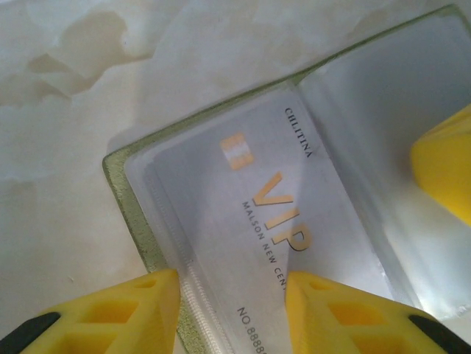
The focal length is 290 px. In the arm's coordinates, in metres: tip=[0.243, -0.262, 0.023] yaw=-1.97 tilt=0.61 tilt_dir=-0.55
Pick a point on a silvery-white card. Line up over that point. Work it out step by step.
Silvery-white card: pixel (247, 188)
Spot straight below the gripper: (231, 281)
Offset right in the image ≈ 0.005 m
Offset up in the image ≈ 0.032 m
Image right, in the arm's axes = (cos(yaw), sin(yaw)) = (cos(-1.97), sin(-1.97)) = (-0.389, -0.921)
Image up, in the arm's axes = (-sin(yaw), cos(yaw)) = (0.921, -0.389)
Move = offset right × image right + offset up × image up = 0.005 × (-0.389, -0.921) + 0.032 × (0.921, -0.389) = (0.028, -0.017) m
Goal = tip + move = (0.243, -0.262) + (0.028, -0.017) = (0.271, -0.279) m
Length of the move = √(0.028² + (-0.017)²) = 0.033 m
Already lined up (within 0.02 m)? 0.033 ≥ 0.02, so no
